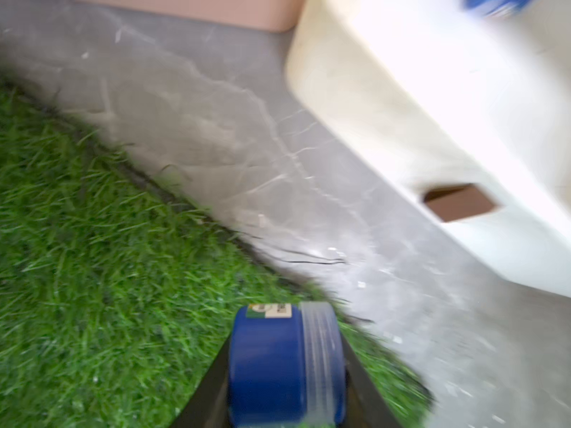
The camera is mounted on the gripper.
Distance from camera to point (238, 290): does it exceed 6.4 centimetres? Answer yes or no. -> Yes
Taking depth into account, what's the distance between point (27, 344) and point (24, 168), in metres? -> Looks like 0.091 metres.
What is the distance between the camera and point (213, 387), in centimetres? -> Around 6.8 centimetres.
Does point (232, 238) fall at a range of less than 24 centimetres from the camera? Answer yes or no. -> Yes
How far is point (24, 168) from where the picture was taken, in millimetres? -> Roughly 130 millimetres from the viewpoint.
